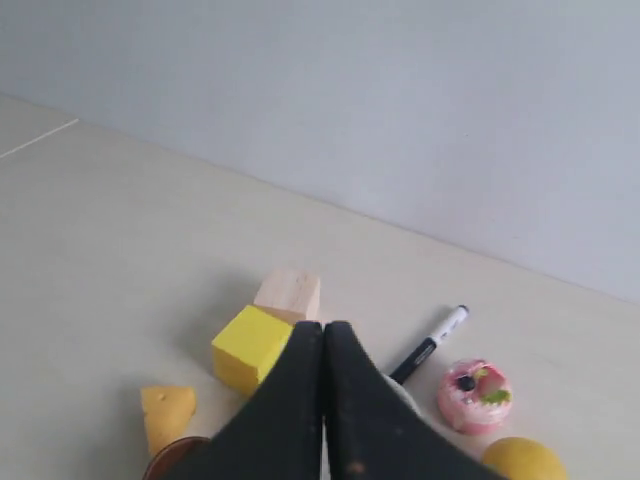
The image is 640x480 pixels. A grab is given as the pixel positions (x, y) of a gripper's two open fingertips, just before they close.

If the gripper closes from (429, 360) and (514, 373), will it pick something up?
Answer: No

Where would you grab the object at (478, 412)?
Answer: [[431, 377], [520, 417]]

